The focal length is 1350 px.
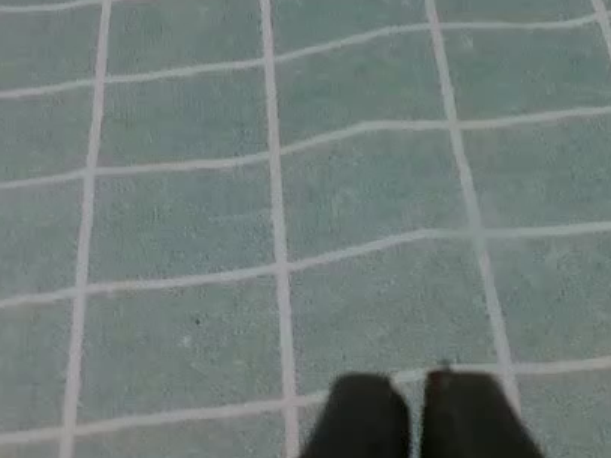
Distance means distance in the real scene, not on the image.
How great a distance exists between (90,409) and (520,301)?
9.7 cm

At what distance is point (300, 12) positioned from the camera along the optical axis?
0.390 meters

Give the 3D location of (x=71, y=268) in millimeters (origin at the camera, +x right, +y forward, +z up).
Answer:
(-56, 328, -9)

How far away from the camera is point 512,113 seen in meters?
0.348

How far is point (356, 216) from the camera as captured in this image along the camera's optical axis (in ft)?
1.077

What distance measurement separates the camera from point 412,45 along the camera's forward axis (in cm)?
37.3

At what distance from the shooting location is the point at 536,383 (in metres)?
0.286

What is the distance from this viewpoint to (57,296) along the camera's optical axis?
323mm

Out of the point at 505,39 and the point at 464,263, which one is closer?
the point at 464,263

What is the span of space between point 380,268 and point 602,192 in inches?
2.27

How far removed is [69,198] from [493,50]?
120 mm

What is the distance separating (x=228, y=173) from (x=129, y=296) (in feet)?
0.145

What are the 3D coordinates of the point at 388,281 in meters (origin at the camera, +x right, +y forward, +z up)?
(0.019, 0.312, -0.012)

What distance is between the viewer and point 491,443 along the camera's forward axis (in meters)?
0.101

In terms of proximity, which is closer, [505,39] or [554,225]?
[554,225]

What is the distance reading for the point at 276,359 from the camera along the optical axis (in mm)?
300

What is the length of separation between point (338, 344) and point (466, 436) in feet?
0.653

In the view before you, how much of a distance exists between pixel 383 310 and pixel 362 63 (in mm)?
90

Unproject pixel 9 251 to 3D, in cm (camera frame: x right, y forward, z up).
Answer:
(-7.2, 33.5, -0.5)

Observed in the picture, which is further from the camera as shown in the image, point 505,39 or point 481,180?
point 505,39

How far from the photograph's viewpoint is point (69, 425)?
0.968 ft
